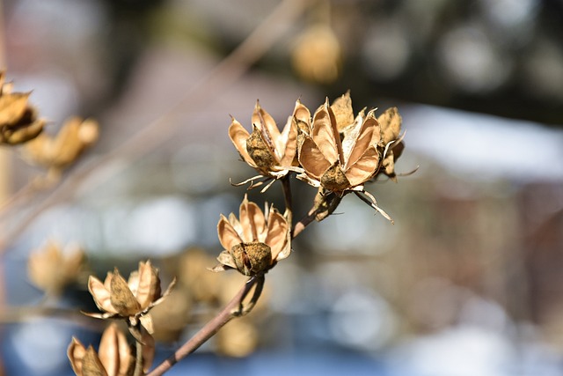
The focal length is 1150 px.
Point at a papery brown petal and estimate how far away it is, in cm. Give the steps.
Pixel: (326, 134)
Edge pixels: (320, 106), (332, 163)
Size in pixels = √((332 − 320)² + (163 − 106)²) = 58 px
Real size ≈ 1.7 cm
Distance = focal length × real size ÷ size in pixels = 1150 × 1.7 ÷ 58 = 33.7 cm
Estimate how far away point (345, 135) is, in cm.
35.1
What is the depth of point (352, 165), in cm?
34.0
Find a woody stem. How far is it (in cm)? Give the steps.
Pixel: (288, 198)
Edge pixels: (285, 175), (290, 225)
Size in pixels = √((290 − 285)² + (225 − 175)²) = 50 px
Real size ≈ 1.6 cm
Distance = focal length × real size ÷ size in pixels = 1150 × 1.6 ÷ 50 = 36.8 cm
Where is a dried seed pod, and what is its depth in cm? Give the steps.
Pixel: (128, 295)
Edge pixels: (94, 299), (171, 288)
Size in pixels = √((171 − 94)² + (299 − 288)²) = 78 px
Real size ≈ 2.5 cm
Distance = focal length × real size ÷ size in pixels = 1150 × 2.5 ÷ 78 = 36.9 cm
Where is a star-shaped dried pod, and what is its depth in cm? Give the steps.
Pixel: (342, 153)
Edge pixels: (323, 218), (348, 92)
Size in pixels = √((348 − 323)² + (218 − 92)²) = 128 px
Real size ≈ 3.8 cm
Distance = focal length × real size ÷ size in pixels = 1150 × 3.8 ÷ 128 = 34.1 cm
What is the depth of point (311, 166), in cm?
33.9
